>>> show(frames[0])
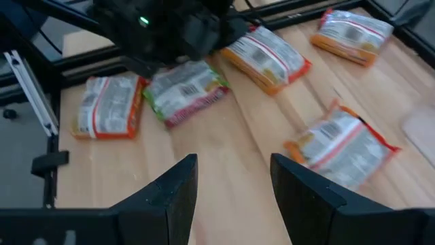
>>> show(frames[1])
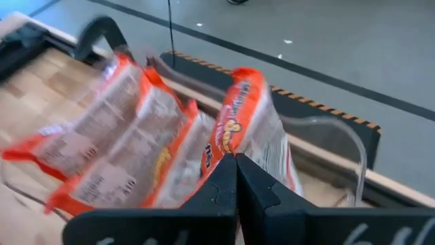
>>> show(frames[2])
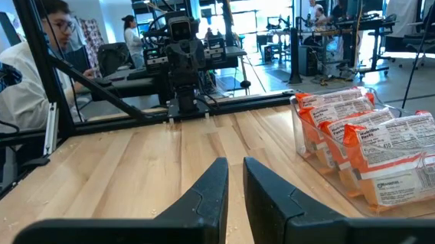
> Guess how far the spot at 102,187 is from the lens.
Its depth is about 436 millimeters.
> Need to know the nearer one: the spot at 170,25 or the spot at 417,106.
The spot at 170,25 is in front.
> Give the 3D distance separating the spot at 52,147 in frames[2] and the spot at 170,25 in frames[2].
Roughly 434 millimeters.
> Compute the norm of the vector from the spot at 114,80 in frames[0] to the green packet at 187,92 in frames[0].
~148 millimeters
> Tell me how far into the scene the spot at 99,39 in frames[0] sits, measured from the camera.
516 millimeters, roughly.
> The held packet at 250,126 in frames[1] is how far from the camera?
It's roughly 125 millimeters from the lens.
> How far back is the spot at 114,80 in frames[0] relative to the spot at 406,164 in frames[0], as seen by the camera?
81 millimeters behind.
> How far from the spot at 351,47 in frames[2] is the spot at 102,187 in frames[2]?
It comes to 4950 millimeters.
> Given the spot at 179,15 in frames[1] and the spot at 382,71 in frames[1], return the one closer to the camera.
The spot at 382,71 in frames[1] is closest.
